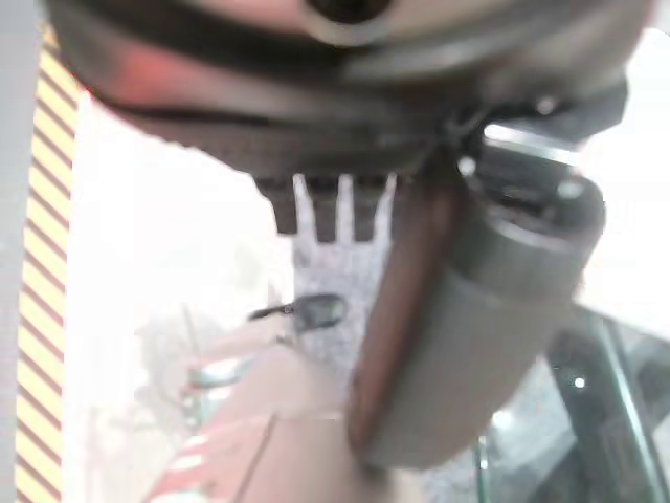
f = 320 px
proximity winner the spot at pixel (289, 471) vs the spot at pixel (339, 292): The spot at pixel (289, 471)
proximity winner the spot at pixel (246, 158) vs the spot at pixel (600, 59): The spot at pixel (600, 59)
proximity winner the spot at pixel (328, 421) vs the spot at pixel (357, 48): The spot at pixel (357, 48)
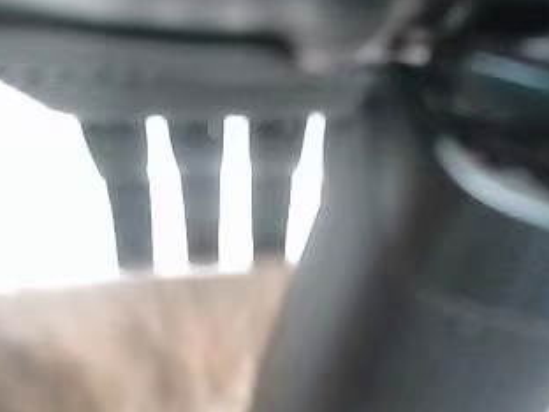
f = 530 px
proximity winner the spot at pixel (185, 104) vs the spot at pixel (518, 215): The spot at pixel (518, 215)
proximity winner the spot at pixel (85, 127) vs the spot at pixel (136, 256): The spot at pixel (85, 127)
